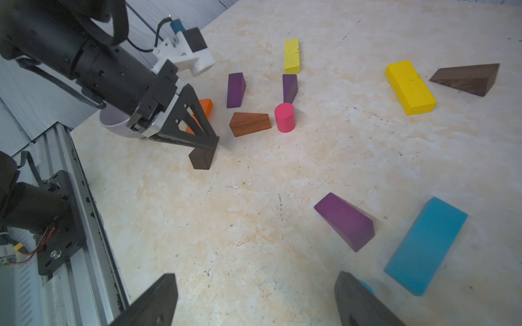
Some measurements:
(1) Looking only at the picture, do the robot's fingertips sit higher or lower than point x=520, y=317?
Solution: Higher.
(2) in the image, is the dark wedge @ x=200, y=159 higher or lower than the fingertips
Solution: Higher.
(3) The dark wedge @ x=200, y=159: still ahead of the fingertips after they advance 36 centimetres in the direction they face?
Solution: No.
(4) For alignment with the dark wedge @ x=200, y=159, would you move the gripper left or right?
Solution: Left.
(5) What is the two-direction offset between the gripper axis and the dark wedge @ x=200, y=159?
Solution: Left by 9.1 centimetres, down by 2.2 centimetres.
